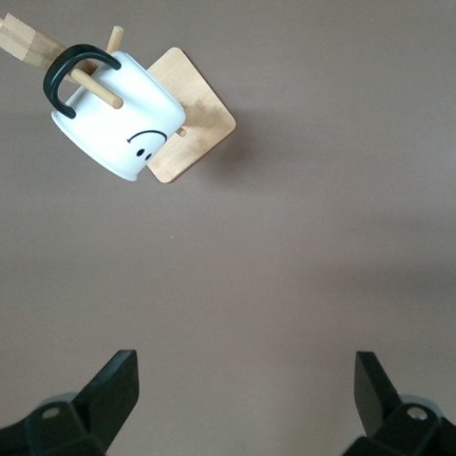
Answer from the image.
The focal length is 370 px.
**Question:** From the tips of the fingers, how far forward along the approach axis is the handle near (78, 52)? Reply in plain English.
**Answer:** The handle near (78, 52): 0.128 meters.

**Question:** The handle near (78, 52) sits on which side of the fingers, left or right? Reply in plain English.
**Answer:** From what I can see, left.

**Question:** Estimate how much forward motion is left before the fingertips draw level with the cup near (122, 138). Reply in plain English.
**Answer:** 0.151 meters.

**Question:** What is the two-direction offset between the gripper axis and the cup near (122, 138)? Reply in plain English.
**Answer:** The sideways and vertical offset from the gripper's axis to the cup near (122, 138) is 0.113 meters left and 0.127 meters up.

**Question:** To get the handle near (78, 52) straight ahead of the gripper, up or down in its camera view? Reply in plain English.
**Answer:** Shift up, then it points at the handle near (78, 52).

